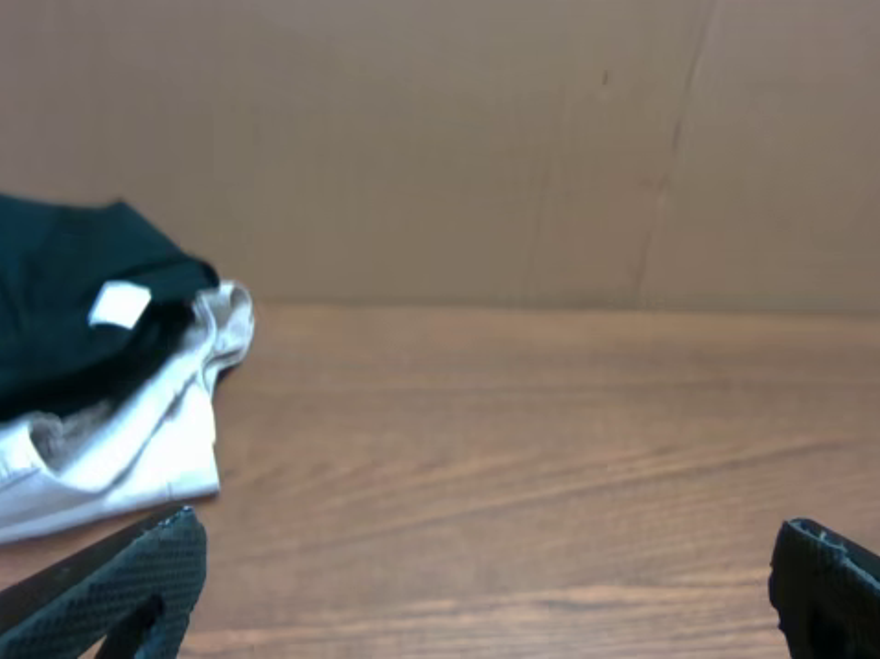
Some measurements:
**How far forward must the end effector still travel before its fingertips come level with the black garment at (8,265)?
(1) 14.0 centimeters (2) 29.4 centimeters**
2

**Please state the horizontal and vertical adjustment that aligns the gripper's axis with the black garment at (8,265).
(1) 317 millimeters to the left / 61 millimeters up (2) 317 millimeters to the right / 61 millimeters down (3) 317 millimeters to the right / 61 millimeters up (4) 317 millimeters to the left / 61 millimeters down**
4

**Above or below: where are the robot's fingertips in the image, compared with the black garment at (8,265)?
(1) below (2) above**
1

